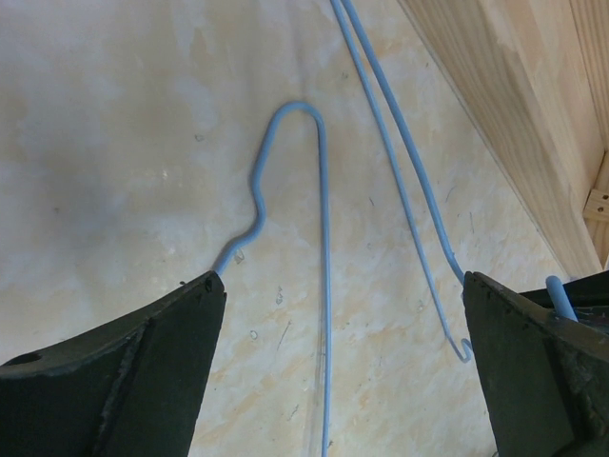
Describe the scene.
A blue, cord-like line bends and runs across a pale, mottled surface. Two dark gripper fingers reach in from the lower corners, and one has a similar blue strand by it. Light wooden pieces are at the upper right.
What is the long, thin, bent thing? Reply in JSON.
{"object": "blue cable"}
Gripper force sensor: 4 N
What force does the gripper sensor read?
The gripper force sensor reads 4 N.
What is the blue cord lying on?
The blue cord is lying on a pale, mottled surface.
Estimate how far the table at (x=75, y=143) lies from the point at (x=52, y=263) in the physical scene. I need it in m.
It's about 0.046 meters.
